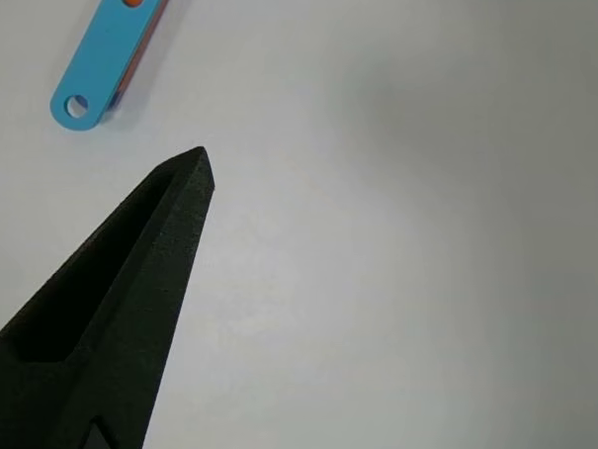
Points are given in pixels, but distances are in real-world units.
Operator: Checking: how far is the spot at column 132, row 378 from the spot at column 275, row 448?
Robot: 223 mm
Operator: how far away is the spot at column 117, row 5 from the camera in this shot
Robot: 271 mm
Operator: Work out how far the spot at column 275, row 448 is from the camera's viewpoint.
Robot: 304 mm
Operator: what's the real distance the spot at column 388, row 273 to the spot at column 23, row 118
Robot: 170 mm
